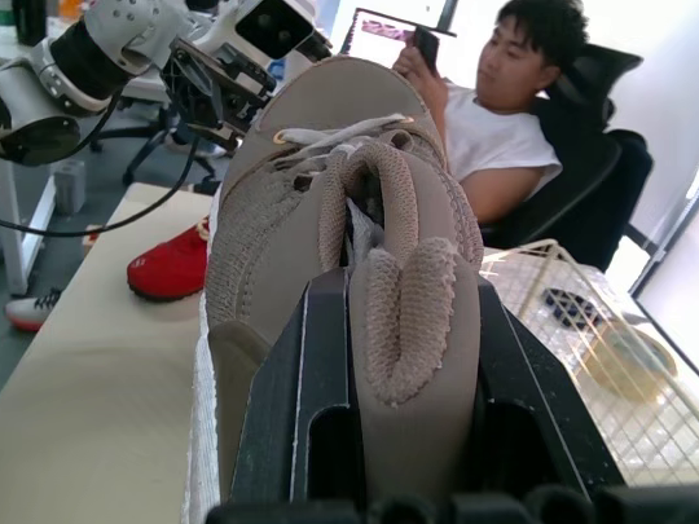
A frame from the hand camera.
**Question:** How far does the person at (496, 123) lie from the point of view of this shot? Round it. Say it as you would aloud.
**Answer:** forty-four inches

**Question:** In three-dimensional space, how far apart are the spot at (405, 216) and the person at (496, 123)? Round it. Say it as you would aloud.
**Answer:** forty-five inches

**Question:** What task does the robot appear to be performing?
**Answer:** The robot appears to be gripping a beige shoe by its heel in order to move it.

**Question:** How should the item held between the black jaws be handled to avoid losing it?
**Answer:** Maintain a firm but gentle grip on its padded fabric so that it neither slips nor is crushed.

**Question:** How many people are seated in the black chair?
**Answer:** One person

